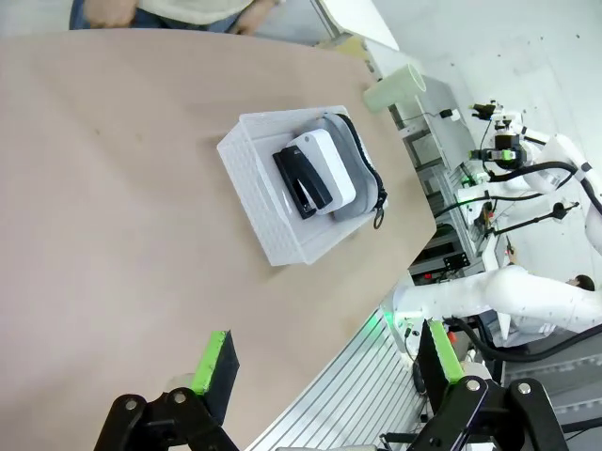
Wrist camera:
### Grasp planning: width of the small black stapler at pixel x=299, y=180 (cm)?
Roughly 5.3 centimeters.

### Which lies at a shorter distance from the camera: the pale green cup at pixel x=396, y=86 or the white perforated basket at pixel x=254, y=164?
It's the white perforated basket.

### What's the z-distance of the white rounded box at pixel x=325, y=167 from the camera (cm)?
Maybe 53.7 centimeters.

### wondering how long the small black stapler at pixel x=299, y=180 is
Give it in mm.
I'd put the small black stapler at pixel x=299, y=180 at 108 millimeters.

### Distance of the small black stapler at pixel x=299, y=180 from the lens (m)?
Roughly 0.536 meters.

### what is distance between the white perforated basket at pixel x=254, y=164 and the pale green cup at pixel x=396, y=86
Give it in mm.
My estimate is 573 millimeters.

